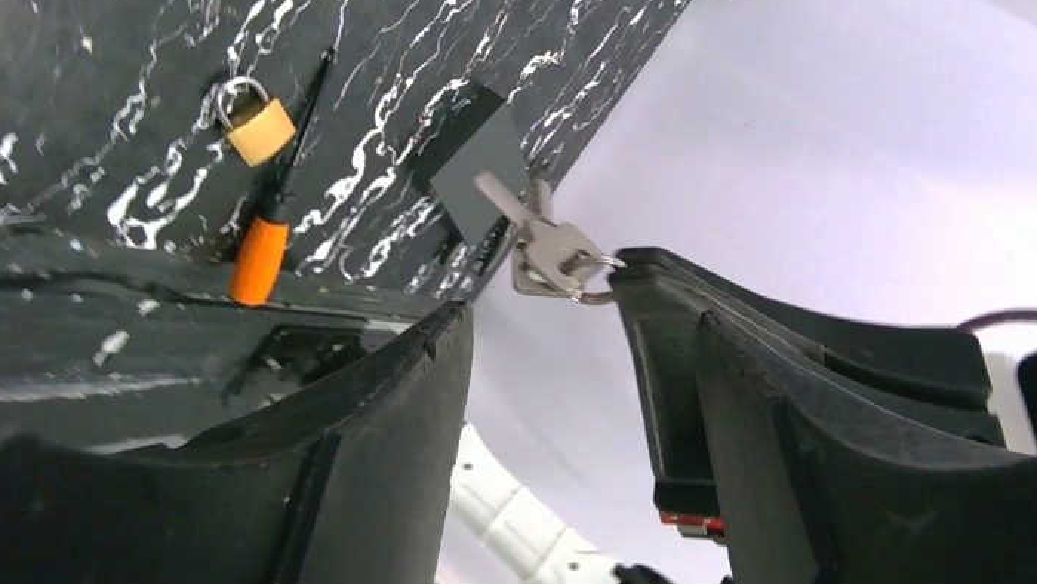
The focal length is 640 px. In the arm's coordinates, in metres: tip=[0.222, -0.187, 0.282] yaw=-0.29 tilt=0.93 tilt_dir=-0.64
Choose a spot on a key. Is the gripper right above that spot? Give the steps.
Key: at (548, 249)
Going straight down, the gripper lands: above the image
Offset right in the image ≈ 0.014 m
Offset up in the image ≈ -0.016 m
Image right, in the arm's axes = (cos(yaw), sin(yaw)) = (cos(-0.29), sin(-0.29)) = (0.958, -0.286)
Image up, in the arm's axes = (-sin(yaw), cos(yaw)) = (0.286, 0.958)
Move = offset right · image right + offset up · image up = 0.014 · (0.958, -0.286) + (-0.016) · (0.286, 0.958) = (0.009, -0.019) m
Goal = tip + move = (0.222, -0.187) + (0.009, -0.019) = (0.231, -0.206) m
Length of the move = √(0.009² + (-0.019)²) = 0.021 m
Lined up (within 0.02 m)? 0.021 ≥ 0.02, so no
